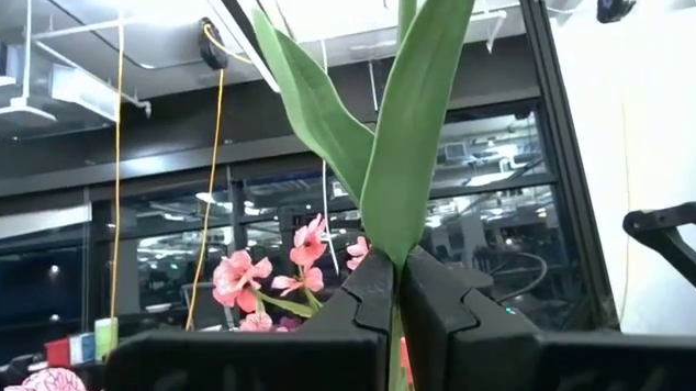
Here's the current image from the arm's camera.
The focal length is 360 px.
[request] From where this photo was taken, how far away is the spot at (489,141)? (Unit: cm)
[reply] approximately 354.9cm
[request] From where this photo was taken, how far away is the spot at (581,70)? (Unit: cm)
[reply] approximately 241.0cm
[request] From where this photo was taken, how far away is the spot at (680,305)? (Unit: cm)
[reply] approximately 207.3cm
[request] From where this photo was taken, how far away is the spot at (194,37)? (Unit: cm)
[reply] approximately 294.3cm
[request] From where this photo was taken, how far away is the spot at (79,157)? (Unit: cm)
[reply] approximately 341.1cm
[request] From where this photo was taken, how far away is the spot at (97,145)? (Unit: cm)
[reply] approximately 344.0cm
